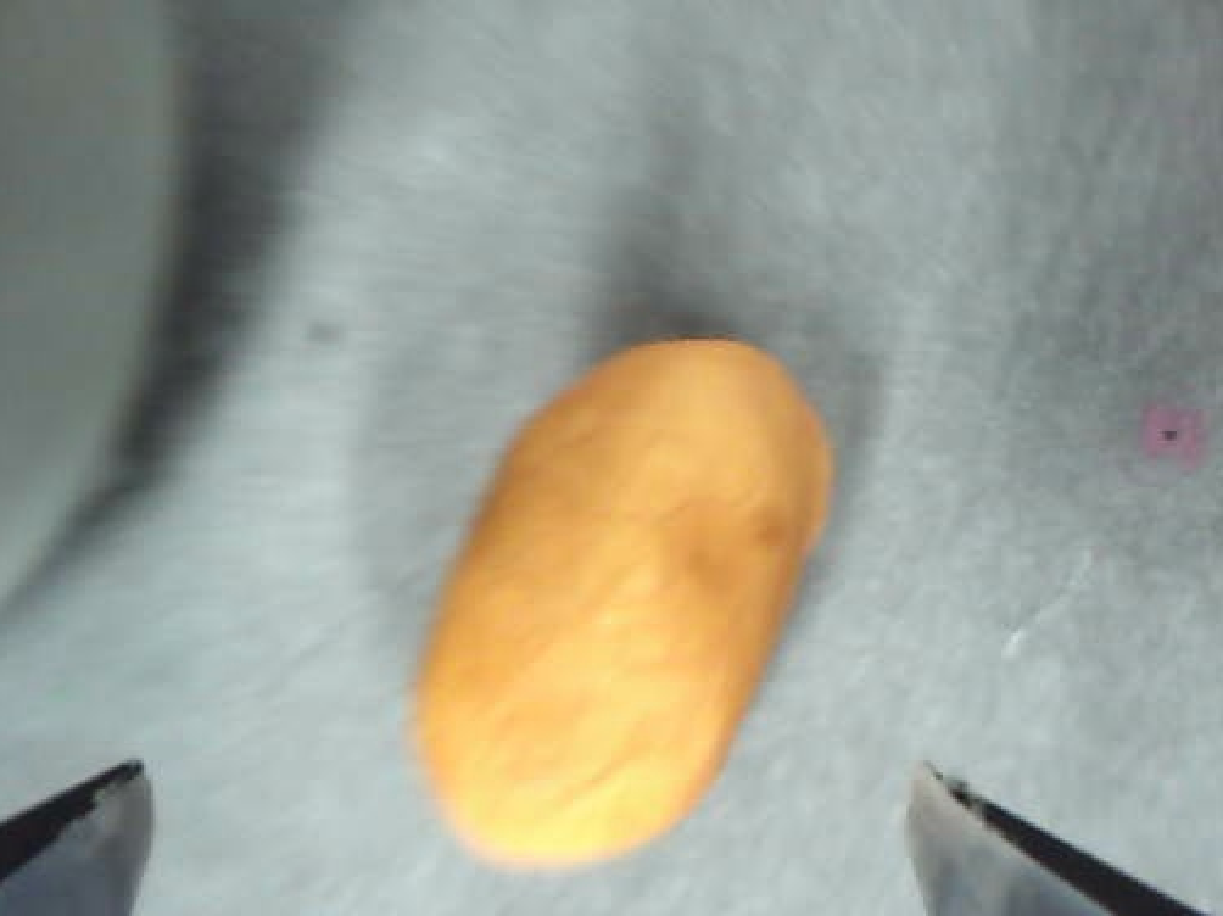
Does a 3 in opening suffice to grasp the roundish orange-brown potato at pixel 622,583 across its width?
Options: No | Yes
Yes
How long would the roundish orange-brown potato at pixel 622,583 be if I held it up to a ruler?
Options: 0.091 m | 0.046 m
0.091 m
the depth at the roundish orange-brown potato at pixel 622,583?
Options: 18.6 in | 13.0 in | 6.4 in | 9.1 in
6.4 in
